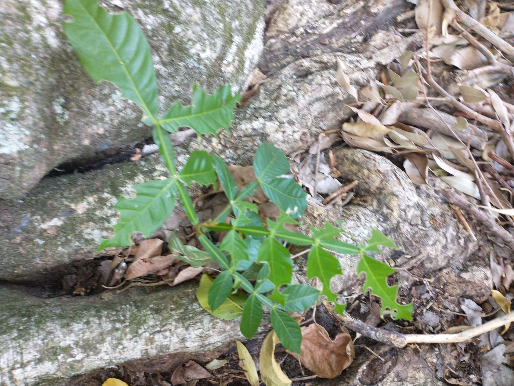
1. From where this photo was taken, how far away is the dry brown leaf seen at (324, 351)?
roughly 499 millimetres
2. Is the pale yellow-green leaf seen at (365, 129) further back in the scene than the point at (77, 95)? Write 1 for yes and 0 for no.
1
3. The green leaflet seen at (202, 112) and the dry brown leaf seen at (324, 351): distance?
roughly 311 millimetres
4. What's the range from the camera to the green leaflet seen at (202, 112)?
roughly 388 millimetres
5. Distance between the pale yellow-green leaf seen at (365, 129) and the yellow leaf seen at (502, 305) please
roughly 282 millimetres
